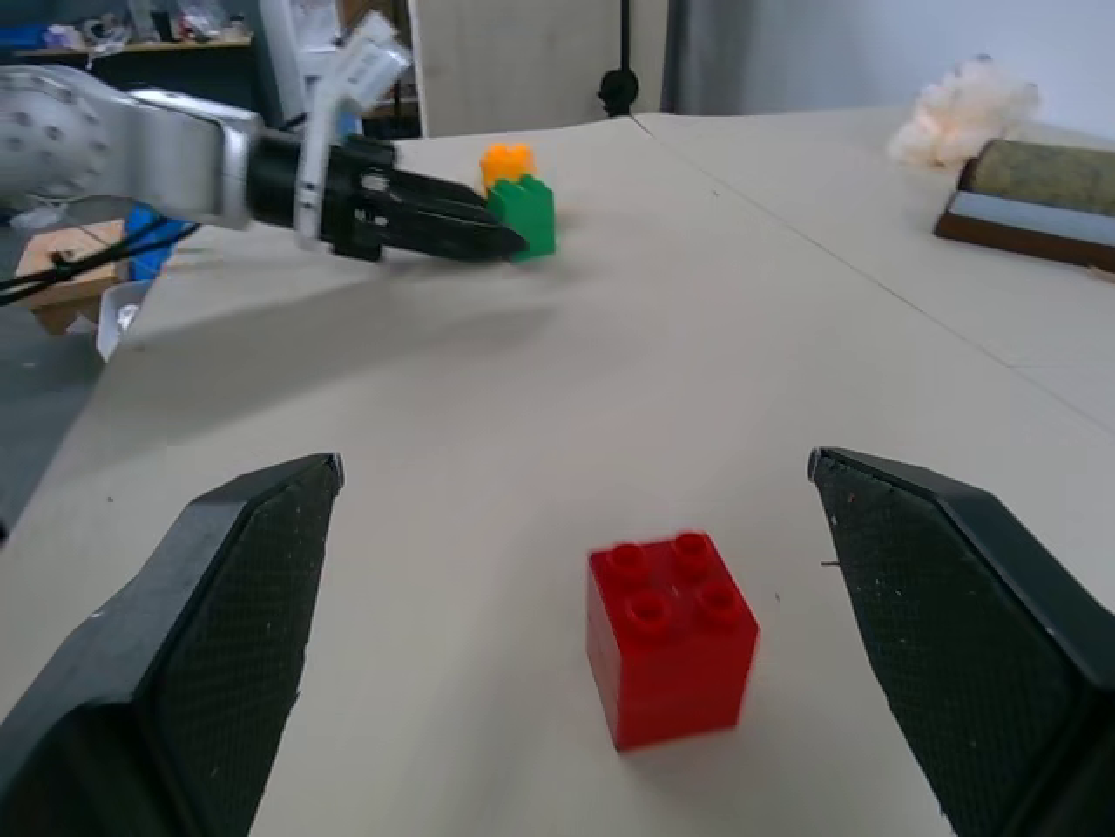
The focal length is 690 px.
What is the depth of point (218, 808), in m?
0.063
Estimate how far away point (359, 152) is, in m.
0.353
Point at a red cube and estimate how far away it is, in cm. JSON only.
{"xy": [671, 639], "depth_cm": 14.6}
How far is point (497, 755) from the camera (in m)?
0.165
